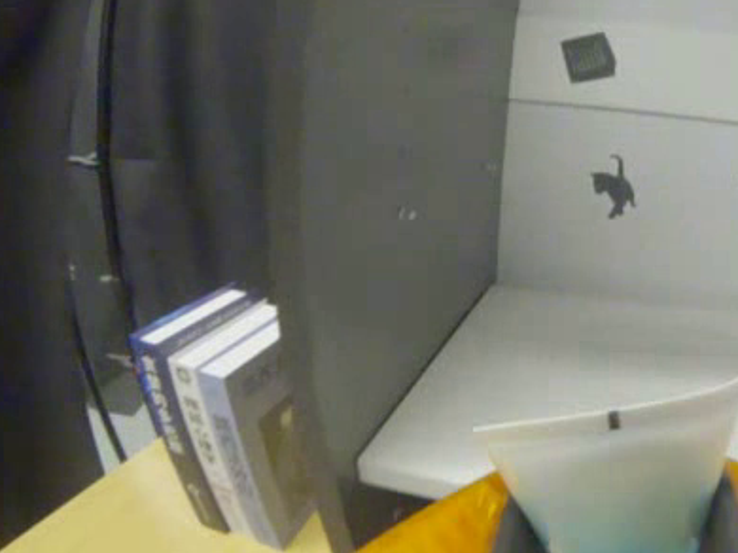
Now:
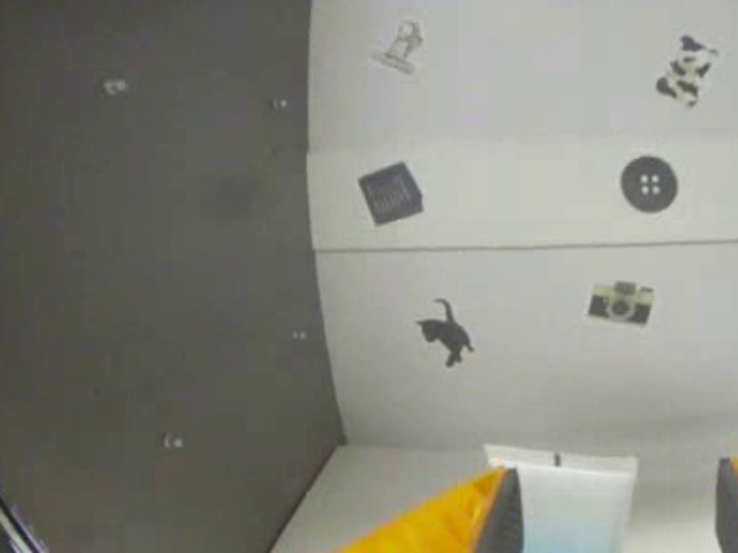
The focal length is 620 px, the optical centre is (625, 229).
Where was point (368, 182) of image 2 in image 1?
[569, 46]
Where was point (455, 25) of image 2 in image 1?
out of view
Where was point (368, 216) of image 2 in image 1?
[564, 74]
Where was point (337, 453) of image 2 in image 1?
[491, 292]
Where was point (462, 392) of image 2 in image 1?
[616, 245]
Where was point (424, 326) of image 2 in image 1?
[596, 178]
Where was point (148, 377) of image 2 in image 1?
[399, 152]
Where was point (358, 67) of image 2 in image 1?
out of view
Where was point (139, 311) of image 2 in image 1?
[406, 95]
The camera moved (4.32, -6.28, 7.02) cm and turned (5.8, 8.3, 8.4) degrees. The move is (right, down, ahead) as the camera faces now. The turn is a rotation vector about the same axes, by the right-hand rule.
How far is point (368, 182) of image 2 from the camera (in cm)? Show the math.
In image 1: (569, 46)
Lens distortion: too large to triangulate
Depth ≈ 39.3 cm
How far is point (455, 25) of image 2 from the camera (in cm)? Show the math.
In image 1: out of view, so can't triangulate
Depth ≈ 39.6 cm
